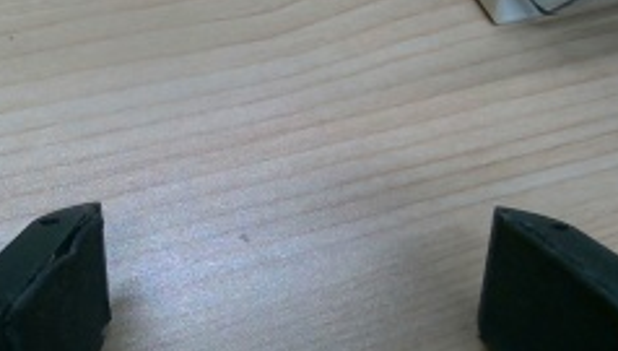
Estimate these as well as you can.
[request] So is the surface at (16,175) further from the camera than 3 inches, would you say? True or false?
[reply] true
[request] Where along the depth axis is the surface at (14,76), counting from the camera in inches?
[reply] about 5.1 inches
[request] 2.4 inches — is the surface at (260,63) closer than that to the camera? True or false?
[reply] false
